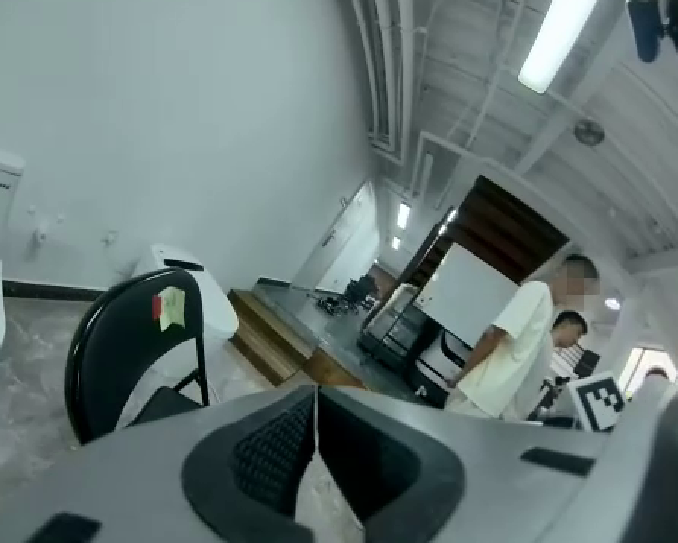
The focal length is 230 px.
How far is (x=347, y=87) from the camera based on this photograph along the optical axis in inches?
71.62

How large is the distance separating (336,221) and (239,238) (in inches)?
74.60

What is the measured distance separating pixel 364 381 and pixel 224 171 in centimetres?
210.1

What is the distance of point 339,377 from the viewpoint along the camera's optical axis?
6.656 feet

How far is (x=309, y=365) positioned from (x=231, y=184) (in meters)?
1.73

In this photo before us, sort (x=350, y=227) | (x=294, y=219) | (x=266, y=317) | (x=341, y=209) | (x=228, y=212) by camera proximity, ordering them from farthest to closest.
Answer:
(x=350, y=227) → (x=341, y=209) → (x=294, y=219) → (x=266, y=317) → (x=228, y=212)

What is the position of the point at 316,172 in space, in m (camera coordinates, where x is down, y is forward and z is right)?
(-1.049, 2.305, -0.220)

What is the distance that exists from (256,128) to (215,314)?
48.66 inches

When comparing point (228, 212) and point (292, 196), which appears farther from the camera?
point (292, 196)

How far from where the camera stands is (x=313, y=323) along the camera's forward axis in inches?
107.98

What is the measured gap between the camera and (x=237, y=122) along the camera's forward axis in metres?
1.20

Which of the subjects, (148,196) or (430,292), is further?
(430,292)

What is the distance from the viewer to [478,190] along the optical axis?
8.280 feet

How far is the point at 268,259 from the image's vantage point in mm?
2497

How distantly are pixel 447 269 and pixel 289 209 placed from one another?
1930 millimetres

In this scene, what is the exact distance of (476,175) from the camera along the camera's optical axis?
93.03 inches

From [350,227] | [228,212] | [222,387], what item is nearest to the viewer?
[222,387]

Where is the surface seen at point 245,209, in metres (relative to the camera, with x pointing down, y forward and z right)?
(-0.511, 1.727, -0.752)

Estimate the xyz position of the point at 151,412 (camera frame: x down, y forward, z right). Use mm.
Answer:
(381, 432, -488)

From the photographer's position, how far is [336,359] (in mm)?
2104

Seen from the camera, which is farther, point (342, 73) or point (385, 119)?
point (385, 119)

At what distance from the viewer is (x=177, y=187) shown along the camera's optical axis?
1109mm

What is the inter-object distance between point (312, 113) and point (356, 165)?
1354 millimetres
